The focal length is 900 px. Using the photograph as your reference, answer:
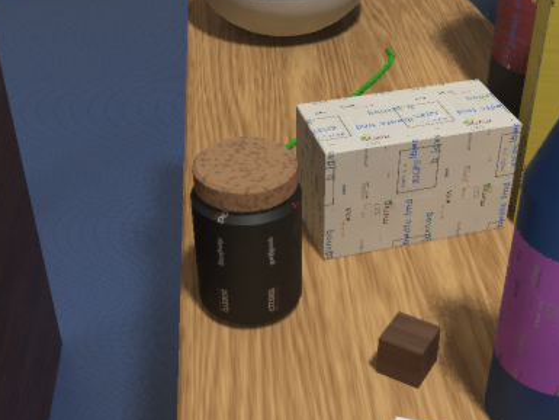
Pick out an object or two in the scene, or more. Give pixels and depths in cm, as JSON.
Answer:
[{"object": "jar", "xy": [247, 228], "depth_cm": 46.8}, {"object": "box", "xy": [404, 166], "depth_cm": 53.7}]

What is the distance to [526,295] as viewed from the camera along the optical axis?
0.394 metres

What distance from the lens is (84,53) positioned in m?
2.772

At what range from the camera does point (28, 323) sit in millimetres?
1457

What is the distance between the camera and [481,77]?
2.505 feet

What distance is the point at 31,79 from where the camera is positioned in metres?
2.633

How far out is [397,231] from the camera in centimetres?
56.4

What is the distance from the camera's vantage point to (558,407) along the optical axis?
415 millimetres

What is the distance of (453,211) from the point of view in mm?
567
